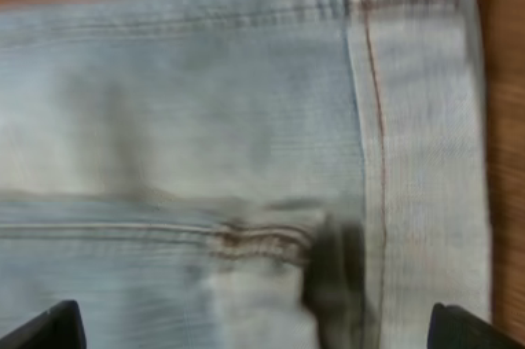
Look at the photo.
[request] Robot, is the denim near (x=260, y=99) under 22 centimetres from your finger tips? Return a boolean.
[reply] true
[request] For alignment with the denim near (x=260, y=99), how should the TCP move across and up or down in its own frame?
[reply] left by 0.3 centimetres and up by 2.4 centimetres
